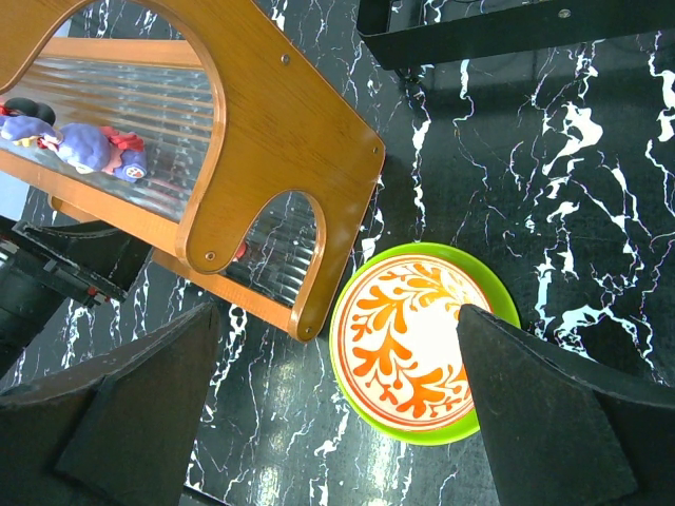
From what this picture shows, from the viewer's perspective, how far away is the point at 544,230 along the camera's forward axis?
301 mm

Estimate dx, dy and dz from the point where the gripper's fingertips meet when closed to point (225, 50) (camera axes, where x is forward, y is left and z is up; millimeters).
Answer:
(63, 59, 127)

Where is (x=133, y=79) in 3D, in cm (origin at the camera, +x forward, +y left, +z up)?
(33.1, 16.8, 14.4)

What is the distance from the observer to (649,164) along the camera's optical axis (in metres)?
0.277

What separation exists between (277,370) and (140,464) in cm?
30.8

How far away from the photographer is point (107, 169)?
276 millimetres

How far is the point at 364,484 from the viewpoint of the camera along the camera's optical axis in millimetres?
330

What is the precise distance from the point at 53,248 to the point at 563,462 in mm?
381

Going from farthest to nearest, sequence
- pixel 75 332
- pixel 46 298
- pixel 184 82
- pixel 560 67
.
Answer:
1. pixel 75 332
2. pixel 46 298
3. pixel 560 67
4. pixel 184 82

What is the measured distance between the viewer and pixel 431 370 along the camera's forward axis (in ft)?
0.993

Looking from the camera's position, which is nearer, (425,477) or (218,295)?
(425,477)

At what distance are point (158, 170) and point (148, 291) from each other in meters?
0.261

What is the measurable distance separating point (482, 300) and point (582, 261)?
8.8 cm

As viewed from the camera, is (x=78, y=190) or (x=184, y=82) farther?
(x=78, y=190)

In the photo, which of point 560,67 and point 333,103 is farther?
point 560,67

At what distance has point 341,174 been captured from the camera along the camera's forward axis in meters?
0.329

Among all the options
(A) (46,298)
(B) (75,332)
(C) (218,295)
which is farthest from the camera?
(B) (75,332)

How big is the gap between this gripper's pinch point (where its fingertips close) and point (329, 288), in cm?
21.7

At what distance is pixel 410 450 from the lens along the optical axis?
0.318 meters

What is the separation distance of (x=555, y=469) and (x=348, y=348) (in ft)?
0.751

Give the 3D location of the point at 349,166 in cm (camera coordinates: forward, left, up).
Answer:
(33.5, -0.6, 7.4)

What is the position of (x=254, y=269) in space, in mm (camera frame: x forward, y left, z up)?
(428, 90, -12)

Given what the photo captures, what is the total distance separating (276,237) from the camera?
422 millimetres

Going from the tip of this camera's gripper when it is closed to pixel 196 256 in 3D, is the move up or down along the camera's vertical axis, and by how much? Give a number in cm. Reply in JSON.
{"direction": "up", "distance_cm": 2.0}

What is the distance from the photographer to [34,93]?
42.1 centimetres

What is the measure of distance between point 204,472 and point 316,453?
13.7 centimetres

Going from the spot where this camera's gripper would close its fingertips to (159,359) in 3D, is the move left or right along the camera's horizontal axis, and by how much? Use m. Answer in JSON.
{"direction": "left", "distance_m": 0.042}
